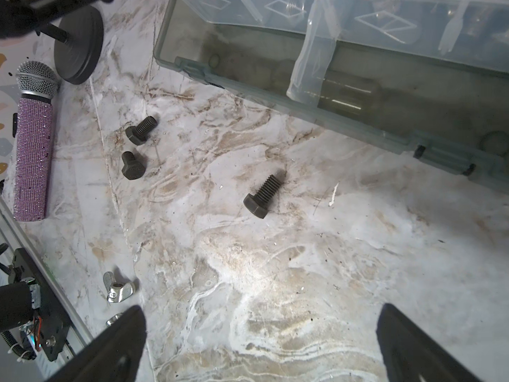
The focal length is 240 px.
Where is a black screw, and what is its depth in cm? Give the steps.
Pixel: (256, 202)
Opposite edges: (251, 212), (276, 178)
Apparent size = sqrt((276 - 251)**2 + (212 - 178)**2) = 42 px
Physical size ~ 3.4 cm
Depth = focal length * physical size / apparent size = 240 * 3.4 / 42 = 19.4 cm
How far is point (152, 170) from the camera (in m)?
0.286
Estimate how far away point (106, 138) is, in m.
0.333
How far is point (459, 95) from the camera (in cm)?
15.3
